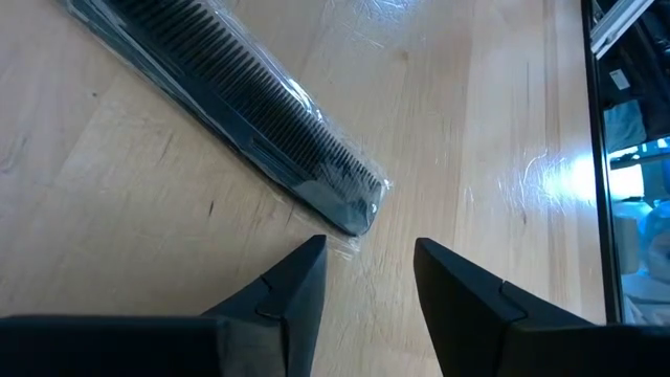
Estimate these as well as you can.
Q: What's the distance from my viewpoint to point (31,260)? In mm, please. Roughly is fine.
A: 61 millimetres
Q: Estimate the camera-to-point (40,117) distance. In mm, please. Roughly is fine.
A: 65 millimetres
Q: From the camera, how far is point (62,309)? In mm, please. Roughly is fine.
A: 62 millimetres
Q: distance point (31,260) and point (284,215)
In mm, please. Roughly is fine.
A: 53 millimetres
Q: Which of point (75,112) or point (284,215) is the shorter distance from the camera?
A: Point (75,112)
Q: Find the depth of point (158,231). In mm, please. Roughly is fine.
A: 74 millimetres
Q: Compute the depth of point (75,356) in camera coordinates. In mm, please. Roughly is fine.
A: 36 millimetres
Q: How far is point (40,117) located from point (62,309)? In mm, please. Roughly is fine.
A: 37 millimetres
